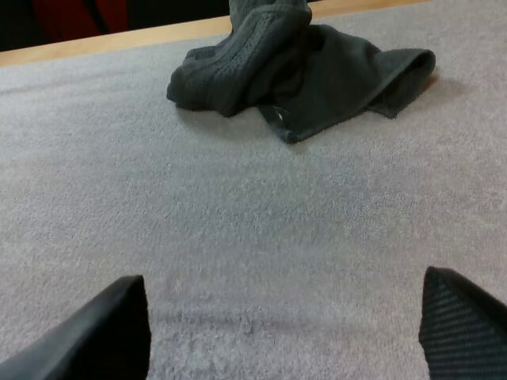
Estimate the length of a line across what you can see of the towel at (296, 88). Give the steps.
Real span ≈ 14.0 cm
Edges: (281, 137), (318, 25)
Span in the image = √((318 − 281)² + (137 − 25)²) = 118 px
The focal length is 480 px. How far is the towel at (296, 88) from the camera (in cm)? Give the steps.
Depth = focal length × real span / span in the image = 480 × 14.0 / 118 = 56.9 cm
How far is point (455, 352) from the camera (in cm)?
9.7
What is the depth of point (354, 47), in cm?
53.9
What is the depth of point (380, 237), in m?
0.413
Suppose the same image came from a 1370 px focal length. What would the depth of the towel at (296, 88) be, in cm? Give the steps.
Depth = focal length × real span / span in the image = 1370 × 14.0 / 118 = 162.5 cm
